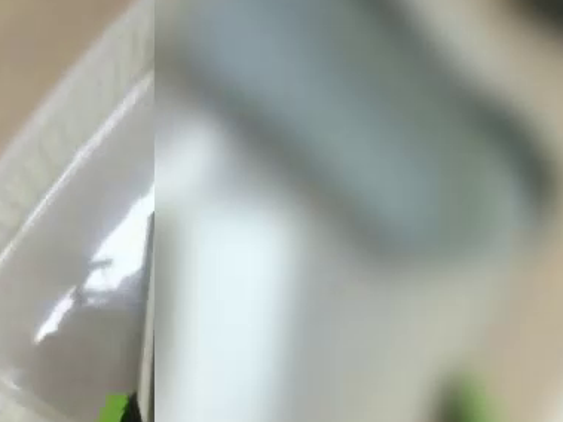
(1) Depth to the box at pixel column 220, row 348, please. In mm, please. A rough figure will do. Leave out the unit.
Solution: 277
(2) At what distance from the camera does point column 156, row 248 appear? In mm, please. A rough figure will do. Leave out the unit.
Solution: 270
(3) How far off is point column 156, row 248 from the box at pixel column 220, row 348? In mm, please. A rough figure will do. Leave out the unit.
Solution: 63
